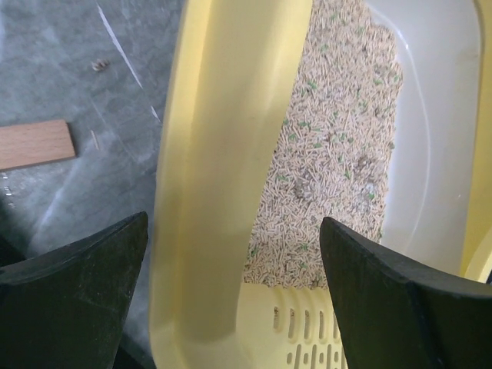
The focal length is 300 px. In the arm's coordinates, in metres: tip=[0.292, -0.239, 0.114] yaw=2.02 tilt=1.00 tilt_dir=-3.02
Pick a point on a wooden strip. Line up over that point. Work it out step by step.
Wooden strip: pixel (34, 144)
Going straight down, the gripper lands at: (183, 213)
Offset right in the picture: about -0.098 m
Offset up in the picture: about 0.044 m
Picture right, in the arm's axes = (cos(yaw), sin(yaw)) = (cos(2.02), sin(2.02)) = (-0.434, 0.901)
Picture up, in the arm's axes = (-sin(yaw), cos(yaw)) = (-0.901, -0.434)
Move = offset right * picture right + offset up * picture up = -0.098 * (-0.434, 0.901) + 0.044 * (-0.901, -0.434) = (0.003, -0.107) m
New position = tip + move = (0.292, -0.239) + (0.003, -0.107) = (0.295, -0.346) m
Length of the move = sqrt(0.003^2 + (-0.107)^2) = 0.107 m
Lined up before the move (within 0.02 m)? 0.107 >= 0.02, so no
